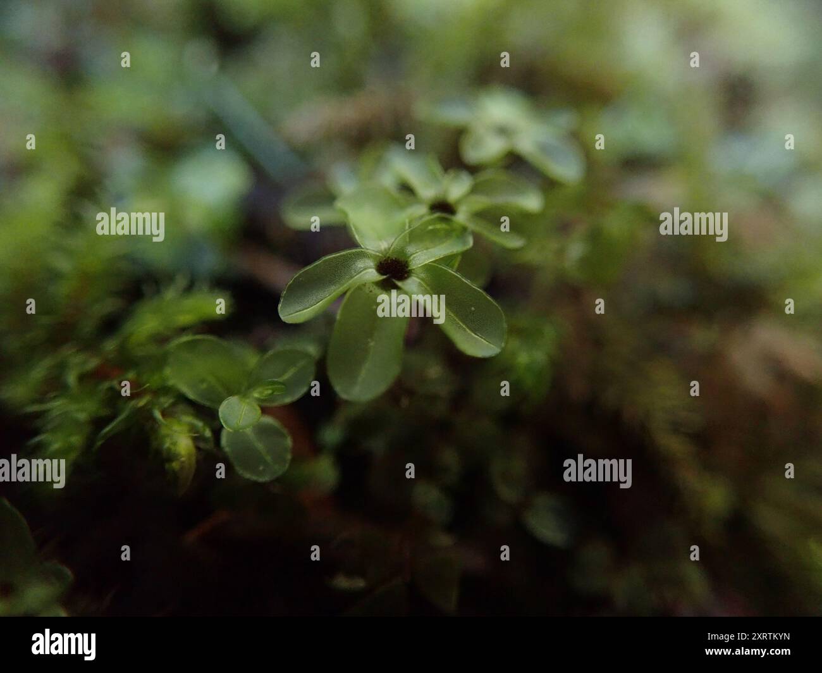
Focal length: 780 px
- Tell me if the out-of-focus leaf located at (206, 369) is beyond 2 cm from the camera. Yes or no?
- Yes.
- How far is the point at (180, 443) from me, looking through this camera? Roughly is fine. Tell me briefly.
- Close to 3 cm.
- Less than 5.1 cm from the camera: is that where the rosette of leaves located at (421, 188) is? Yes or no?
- Yes.
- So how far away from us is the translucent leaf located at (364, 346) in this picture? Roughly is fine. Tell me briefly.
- 3 cm.
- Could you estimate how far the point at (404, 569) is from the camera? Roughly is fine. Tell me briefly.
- 3 cm.
